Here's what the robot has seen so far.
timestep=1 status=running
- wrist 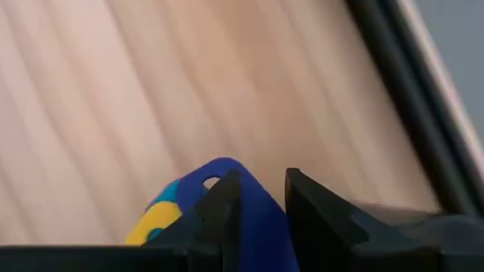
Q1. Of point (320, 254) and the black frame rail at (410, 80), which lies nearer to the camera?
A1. Point (320, 254).

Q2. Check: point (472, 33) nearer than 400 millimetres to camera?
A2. Yes.

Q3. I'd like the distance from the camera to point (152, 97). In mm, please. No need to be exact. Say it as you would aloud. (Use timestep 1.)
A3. One hundred seventy-nine millimetres.

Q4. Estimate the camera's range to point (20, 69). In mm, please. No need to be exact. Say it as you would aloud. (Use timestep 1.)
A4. One hundred seventy-three millimetres.

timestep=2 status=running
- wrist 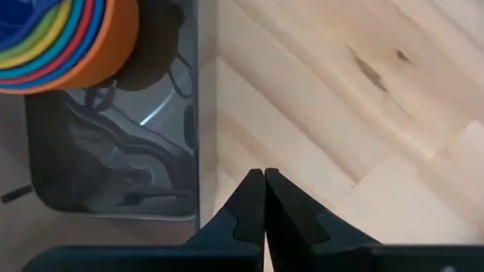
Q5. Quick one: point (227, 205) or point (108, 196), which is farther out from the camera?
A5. Point (108, 196).

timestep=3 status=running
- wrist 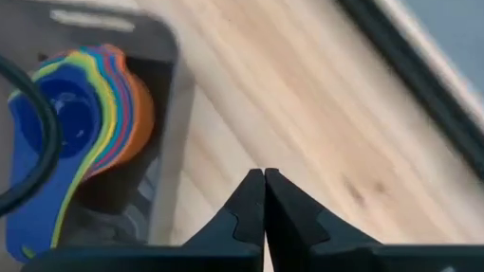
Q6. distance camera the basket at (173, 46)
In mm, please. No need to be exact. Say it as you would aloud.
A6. Two hundred sixty millimetres.

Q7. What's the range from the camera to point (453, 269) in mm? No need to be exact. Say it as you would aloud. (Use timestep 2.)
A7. Thirty-six millimetres.

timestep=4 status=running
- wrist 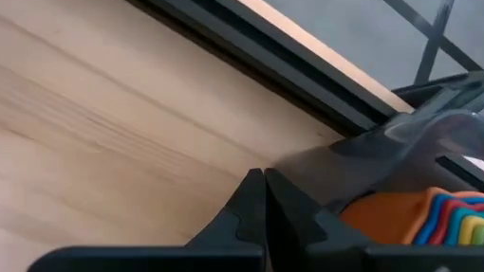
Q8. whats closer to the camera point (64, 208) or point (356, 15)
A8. Point (64, 208).

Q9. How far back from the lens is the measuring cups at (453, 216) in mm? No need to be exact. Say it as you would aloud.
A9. One hundred thirty-three millimetres.

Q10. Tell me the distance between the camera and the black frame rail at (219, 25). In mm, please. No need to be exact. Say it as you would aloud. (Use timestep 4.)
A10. One hundred thirty-eight millimetres.

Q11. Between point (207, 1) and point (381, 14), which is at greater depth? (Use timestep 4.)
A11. Point (381, 14).

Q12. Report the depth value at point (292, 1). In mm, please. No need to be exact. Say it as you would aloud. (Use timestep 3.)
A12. Two hundred fifty-six millimetres.

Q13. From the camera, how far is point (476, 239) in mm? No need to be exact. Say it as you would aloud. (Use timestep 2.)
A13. One hundred eighty-nine millimetres.

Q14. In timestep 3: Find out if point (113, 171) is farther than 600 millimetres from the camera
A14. No.

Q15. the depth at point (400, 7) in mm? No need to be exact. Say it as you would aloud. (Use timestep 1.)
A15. One hundred seventy-eight millimetres.

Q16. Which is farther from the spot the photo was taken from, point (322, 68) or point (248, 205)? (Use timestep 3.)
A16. Point (322, 68).

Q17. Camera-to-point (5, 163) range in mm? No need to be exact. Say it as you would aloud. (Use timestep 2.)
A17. Two hundred three millimetres.

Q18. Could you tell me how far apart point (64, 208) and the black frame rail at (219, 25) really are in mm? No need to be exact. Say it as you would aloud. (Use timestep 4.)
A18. One hundred one millimetres.

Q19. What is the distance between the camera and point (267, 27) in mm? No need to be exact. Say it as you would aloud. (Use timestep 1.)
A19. One hundred eighty-six millimetres.

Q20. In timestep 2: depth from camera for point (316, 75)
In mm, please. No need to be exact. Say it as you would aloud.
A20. One hundred eighty-one millimetres.

